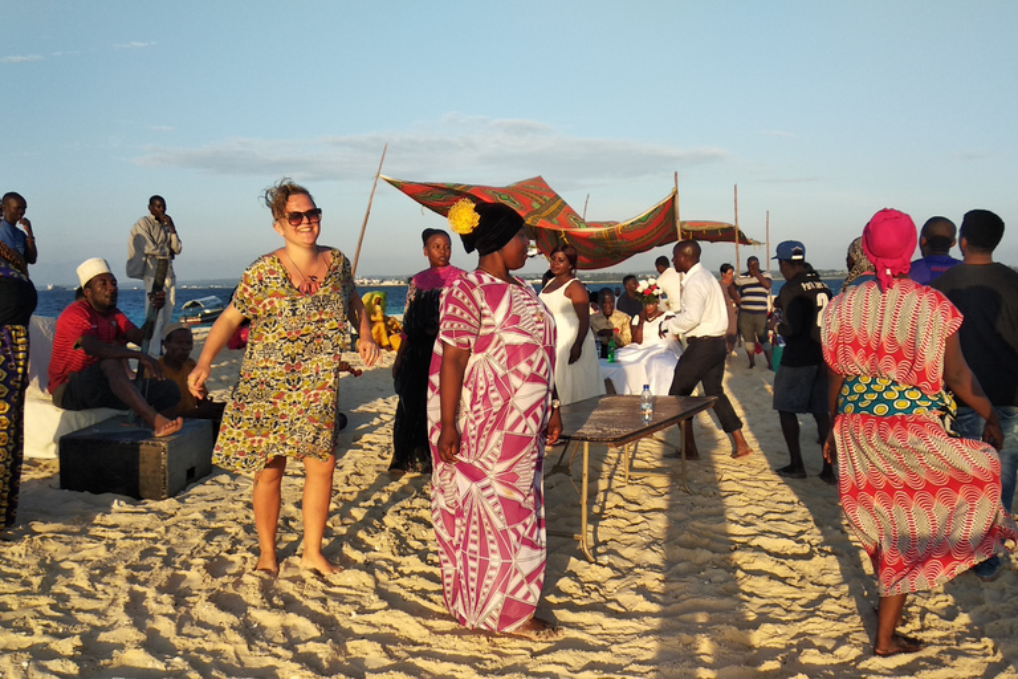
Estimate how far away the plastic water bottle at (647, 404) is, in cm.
486.3
